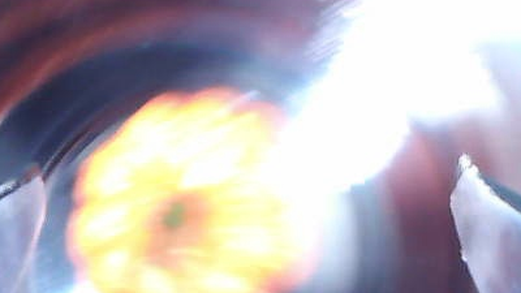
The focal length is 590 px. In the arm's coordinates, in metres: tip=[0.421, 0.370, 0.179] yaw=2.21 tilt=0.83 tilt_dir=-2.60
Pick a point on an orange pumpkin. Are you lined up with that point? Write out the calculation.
Orange pumpkin: pixel (173, 232)
Spot straight below the gripper: (228, 225)
Offset right in the picture ≈ -0.017 m
Offset up in the picture ≈ -0.002 m
Picture right, in the arm's axes = (cos(yaw), sin(yaw)) = (cos(2.21), sin(2.21)) = (-0.597, 0.803)
Picture up, in the arm's axes = (-sin(yaw), cos(yaw)) = (-0.803, -0.597)
Move = offset right × picture right + offset up × picture up = -0.017 × (-0.597, 0.803) + (-0.002) × (-0.803, -0.597) = (0.012, -0.012) m
Goal = tip + move = (0.421, 0.370) + (0.012, -0.012) = (0.433, 0.358) m
Length of the move = √(0.012² + (-0.012)²) = 0.017 m
Lined up (within 0.02 m)? 0.017 < 0.02, so yes
